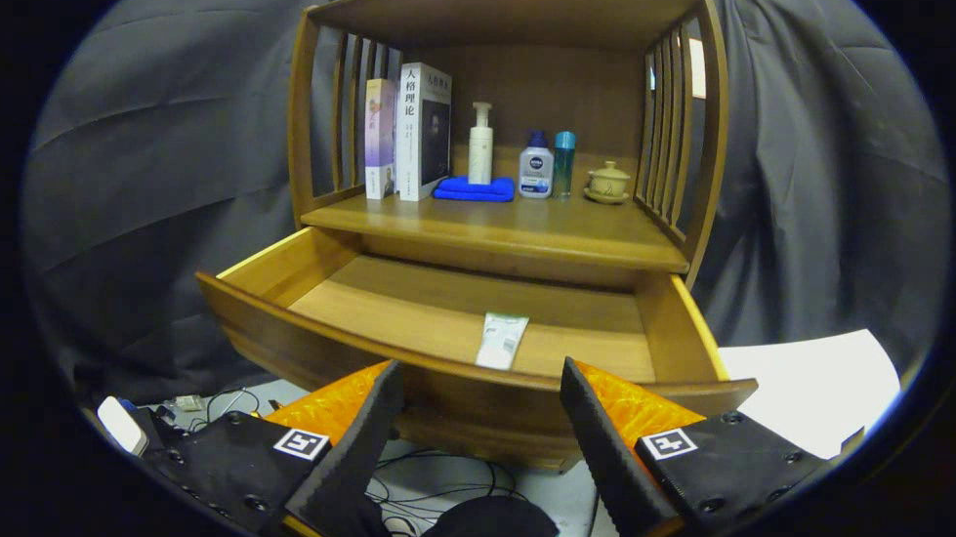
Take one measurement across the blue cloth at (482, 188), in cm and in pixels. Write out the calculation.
Real span ≈ 13.3 cm
Endpoints: (437, 188), (514, 189)
Apparent span = √((514 - 437)² + (189 - 188)²) = 77 px
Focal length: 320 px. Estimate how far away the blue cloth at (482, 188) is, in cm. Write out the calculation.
Depth = focal length · real span / apparent span = 320 · 13.3 / 77 = 55.3 cm
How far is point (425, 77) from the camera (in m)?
0.460
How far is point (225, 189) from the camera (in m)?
0.696
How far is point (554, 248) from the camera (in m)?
0.342
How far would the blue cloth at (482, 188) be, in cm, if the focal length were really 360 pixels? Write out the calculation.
Depth = focal length · real span / apparent span = 360 · 13.3 / 77 = 62.2 cm
